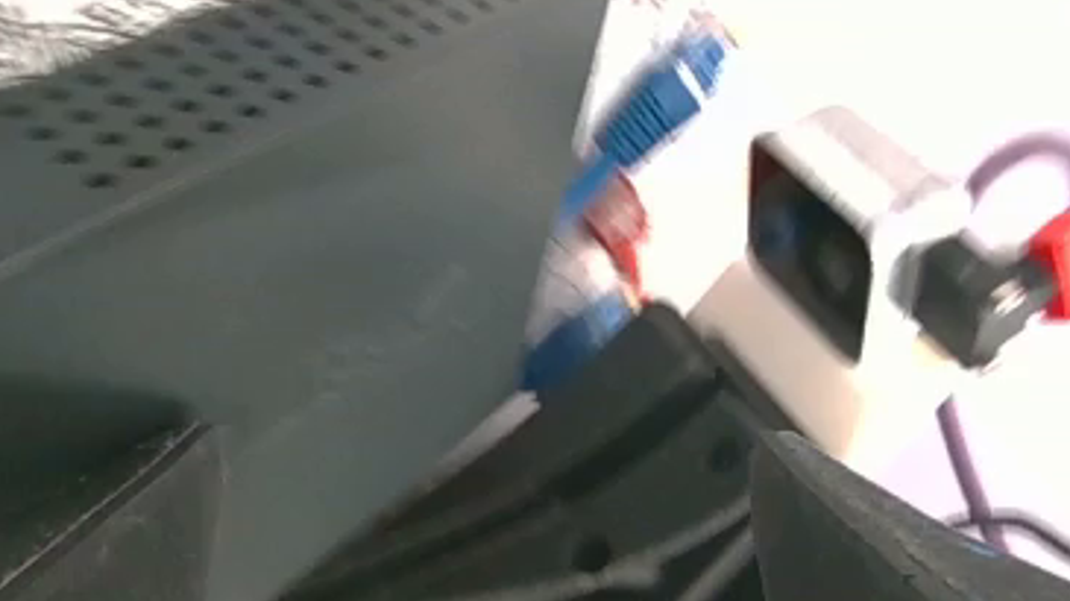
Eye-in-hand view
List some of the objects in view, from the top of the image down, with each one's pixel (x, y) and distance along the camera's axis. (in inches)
1. blue ethernet connector: [684, 77]; 10.1 in
2. black plastic connector: [971, 303]; 8.3 in

